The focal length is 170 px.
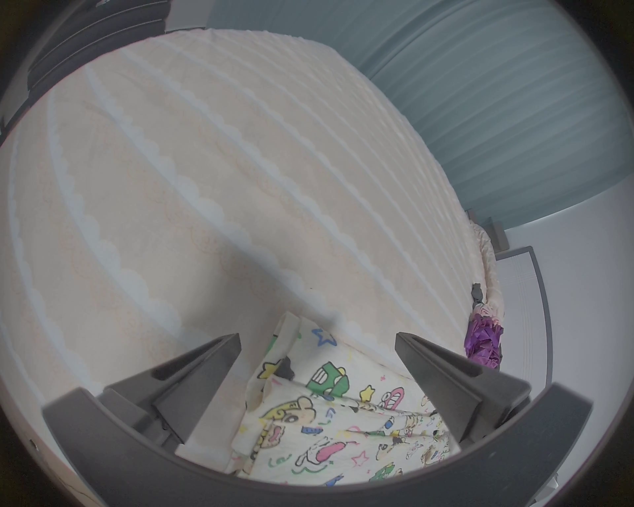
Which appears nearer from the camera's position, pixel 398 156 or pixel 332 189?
pixel 332 189

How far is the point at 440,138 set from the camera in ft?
2.919

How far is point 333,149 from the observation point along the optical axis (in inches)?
8.81

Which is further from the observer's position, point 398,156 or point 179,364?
point 398,156

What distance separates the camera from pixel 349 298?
0.560 feet

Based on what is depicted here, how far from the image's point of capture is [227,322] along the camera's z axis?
4.16 inches

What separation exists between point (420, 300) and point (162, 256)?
1.075 ft

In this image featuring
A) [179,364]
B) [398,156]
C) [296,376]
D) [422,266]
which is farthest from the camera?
[398,156]

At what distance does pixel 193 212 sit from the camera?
0.109 metres

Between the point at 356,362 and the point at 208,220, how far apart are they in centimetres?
18.4

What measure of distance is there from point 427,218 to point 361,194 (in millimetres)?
250

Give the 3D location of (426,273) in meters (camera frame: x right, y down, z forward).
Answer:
(0.206, 0.037, 0.286)

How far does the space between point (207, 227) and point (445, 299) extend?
441 mm

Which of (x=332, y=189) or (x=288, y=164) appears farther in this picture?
(x=332, y=189)

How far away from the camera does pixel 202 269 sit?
105mm

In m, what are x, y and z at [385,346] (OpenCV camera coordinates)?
(0.083, 0.112, 0.182)

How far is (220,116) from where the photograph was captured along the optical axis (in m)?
0.137

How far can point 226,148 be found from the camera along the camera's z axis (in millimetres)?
135

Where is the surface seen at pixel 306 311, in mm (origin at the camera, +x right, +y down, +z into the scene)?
(-8, 49, 141)

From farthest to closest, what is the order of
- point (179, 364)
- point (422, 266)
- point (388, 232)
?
point (422, 266) > point (388, 232) > point (179, 364)

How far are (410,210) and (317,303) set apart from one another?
287 mm

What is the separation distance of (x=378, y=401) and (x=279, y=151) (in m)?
0.305

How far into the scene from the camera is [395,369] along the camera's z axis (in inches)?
7.19
